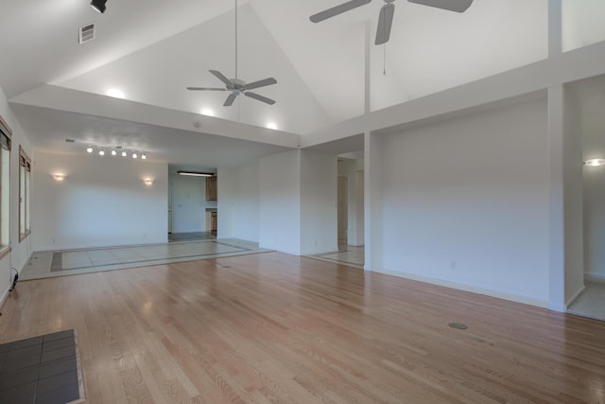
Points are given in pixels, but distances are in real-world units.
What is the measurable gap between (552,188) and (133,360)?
457 cm

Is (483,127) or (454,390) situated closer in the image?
(454,390)

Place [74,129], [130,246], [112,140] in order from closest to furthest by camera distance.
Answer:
1. [74,129]
2. [112,140]
3. [130,246]

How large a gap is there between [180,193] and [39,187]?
5.69 meters

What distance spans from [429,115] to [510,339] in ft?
10.3

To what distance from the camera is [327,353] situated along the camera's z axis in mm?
2449

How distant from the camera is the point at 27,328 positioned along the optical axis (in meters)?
2.96

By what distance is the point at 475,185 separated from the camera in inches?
171

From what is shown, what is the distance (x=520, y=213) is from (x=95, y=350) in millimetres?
4955

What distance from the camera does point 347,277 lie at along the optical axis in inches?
200

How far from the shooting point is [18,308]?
3.50 metres

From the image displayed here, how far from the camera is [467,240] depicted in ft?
14.5

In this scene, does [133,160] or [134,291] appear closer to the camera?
[134,291]

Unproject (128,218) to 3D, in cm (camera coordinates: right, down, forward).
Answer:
(-534, 49, 902)

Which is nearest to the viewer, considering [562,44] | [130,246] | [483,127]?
[562,44]

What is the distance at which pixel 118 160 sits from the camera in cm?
886

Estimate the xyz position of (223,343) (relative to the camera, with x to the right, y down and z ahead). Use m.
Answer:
(-0.70, 1.26, 2.62)

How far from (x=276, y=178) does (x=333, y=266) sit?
3.11m

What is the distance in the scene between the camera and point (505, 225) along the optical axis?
404cm

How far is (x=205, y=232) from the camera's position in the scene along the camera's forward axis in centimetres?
1341

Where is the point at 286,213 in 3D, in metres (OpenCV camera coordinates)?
(-0.40, 0.29, 7.63)

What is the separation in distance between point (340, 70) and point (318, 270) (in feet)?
17.2

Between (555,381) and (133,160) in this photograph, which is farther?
(133,160)
